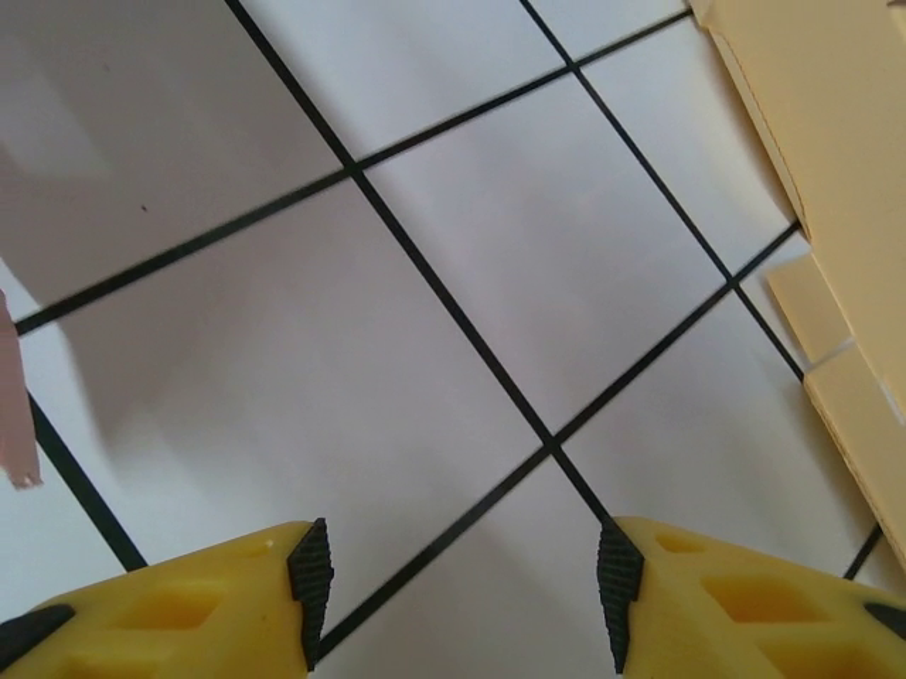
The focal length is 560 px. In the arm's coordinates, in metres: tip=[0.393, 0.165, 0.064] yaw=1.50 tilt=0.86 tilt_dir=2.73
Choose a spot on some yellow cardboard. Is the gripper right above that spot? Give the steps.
Yellow cardboard: at (816, 70)
Going straight down, the gripper lands at: (388, 549)
Offset right in the image ~ 0.187 m
Offset up in the image ~ 0.200 m
Image right, in the arm's axes = (cos(yaw), sin(yaw)) = (cos(1.50), sin(1.50)) = (0.071, 0.997)
Image up, in the arm's axes = (-sin(yaw), cos(yaw)) = (-0.997, 0.071)
Move = offset right * image right + offset up * image up = 0.187 * (0.071, 0.997) + 0.200 * (-0.997, 0.071) = (-0.186, 0.201) m
New position = tip + move = (0.393, 0.165) + (-0.186, 0.201) = (0.207, 0.366) m
Length of the move = sqrt((-0.186)**2 + 0.201**2) = 0.274 m
Lined up (within 0.02 m)? 0.274 >= 0.02, so no
